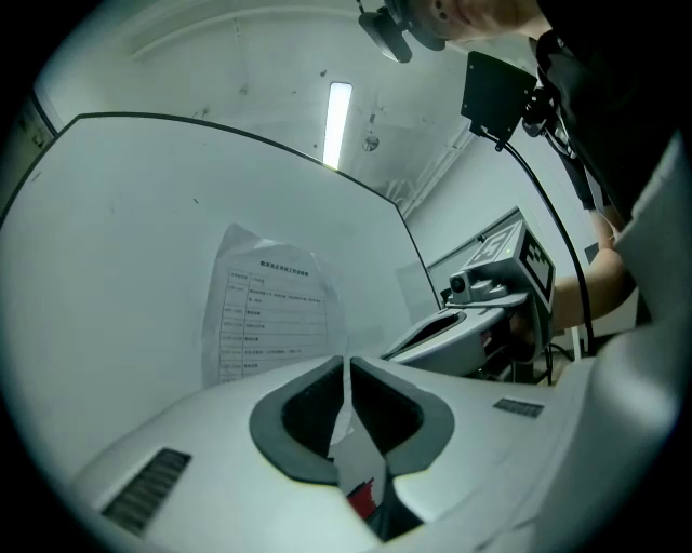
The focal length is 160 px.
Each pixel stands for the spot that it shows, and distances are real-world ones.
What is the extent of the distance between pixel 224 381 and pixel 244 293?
0.348 feet

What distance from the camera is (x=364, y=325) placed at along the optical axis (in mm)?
306

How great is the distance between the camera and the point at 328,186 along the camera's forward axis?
16.25 inches

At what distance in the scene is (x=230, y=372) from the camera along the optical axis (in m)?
0.143

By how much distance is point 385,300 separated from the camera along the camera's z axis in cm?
38.1

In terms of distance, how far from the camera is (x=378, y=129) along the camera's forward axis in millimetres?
1811

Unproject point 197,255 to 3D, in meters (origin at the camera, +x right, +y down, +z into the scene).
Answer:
(-0.183, -0.025, 0.161)

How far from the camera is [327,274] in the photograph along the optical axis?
290 mm

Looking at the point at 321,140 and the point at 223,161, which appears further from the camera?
the point at 321,140

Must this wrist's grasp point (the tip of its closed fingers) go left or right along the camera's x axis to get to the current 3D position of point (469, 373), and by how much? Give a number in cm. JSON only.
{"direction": "right", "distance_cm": 7.2}

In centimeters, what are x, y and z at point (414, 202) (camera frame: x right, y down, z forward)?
(123.0, -129.7, 264.0)

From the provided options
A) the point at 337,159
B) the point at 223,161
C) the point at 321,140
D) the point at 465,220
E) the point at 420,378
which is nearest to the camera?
the point at 420,378

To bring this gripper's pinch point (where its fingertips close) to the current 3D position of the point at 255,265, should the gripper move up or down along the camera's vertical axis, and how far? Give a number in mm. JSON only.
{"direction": "up", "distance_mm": 67}

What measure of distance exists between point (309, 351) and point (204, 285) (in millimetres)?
160

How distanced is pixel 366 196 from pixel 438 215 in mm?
2769

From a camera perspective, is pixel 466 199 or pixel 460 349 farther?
pixel 466 199

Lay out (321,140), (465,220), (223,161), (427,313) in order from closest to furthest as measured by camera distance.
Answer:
(223,161) → (427,313) → (321,140) → (465,220)

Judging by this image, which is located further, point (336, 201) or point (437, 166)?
point (437, 166)

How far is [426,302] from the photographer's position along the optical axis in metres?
0.535

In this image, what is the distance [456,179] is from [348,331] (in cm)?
310.2

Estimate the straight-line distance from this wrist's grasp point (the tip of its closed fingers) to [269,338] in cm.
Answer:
13.1

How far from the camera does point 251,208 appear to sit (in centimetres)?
23.6

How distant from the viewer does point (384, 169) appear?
249.4cm

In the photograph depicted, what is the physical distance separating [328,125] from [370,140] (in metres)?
0.487

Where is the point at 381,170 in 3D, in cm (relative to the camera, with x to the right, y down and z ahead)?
(61.7, -182.4, 250.8)

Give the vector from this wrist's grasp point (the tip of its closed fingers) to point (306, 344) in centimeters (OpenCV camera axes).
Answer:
(-6.3, 4.4, 10.7)

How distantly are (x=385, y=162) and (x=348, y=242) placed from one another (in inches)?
109.73
